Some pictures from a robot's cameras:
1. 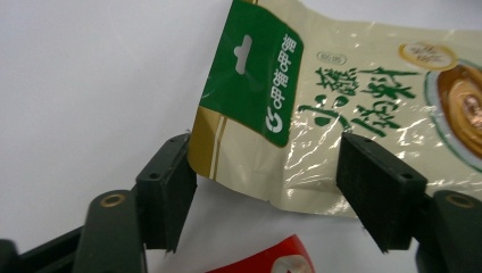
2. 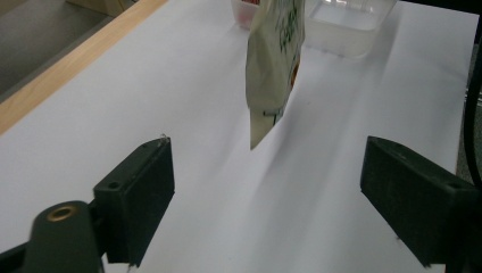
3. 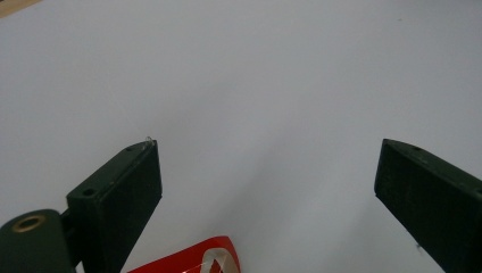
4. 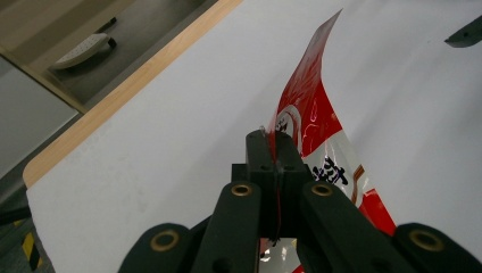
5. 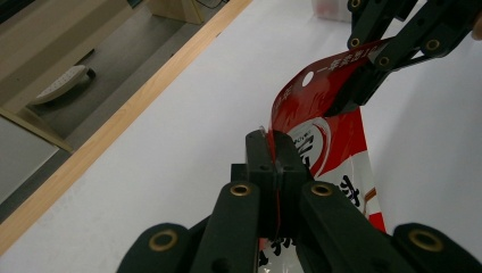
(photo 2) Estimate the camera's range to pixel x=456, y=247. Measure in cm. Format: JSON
{"estimate_cm": 6.3}
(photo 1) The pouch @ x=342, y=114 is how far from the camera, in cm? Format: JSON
{"estimate_cm": 12.8}
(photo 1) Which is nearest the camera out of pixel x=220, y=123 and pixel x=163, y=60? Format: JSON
{"estimate": "pixel x=220, y=123"}
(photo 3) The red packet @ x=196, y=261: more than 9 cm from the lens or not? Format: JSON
{"estimate": true}
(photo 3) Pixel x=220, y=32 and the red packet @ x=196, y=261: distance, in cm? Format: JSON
{"estimate_cm": 21.3}
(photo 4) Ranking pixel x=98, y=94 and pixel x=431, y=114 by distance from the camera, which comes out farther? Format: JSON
{"estimate": "pixel x=98, y=94"}
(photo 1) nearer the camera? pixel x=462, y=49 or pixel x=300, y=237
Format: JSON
{"estimate": "pixel x=300, y=237"}
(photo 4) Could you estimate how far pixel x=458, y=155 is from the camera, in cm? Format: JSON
{"estimate_cm": 24.2}
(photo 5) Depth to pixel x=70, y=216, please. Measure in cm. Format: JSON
{"estimate_cm": 36.1}
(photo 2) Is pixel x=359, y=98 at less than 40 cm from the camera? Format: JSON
{"estimate": true}
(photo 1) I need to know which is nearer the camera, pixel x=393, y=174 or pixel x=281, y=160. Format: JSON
{"estimate": "pixel x=393, y=174"}
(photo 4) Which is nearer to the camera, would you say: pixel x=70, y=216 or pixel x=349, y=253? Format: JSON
{"estimate": "pixel x=349, y=253"}
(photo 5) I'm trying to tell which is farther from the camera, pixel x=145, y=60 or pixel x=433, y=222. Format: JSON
{"estimate": "pixel x=145, y=60"}
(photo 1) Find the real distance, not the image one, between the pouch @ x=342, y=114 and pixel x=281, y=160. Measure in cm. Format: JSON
{"estimate_cm": 4.2}
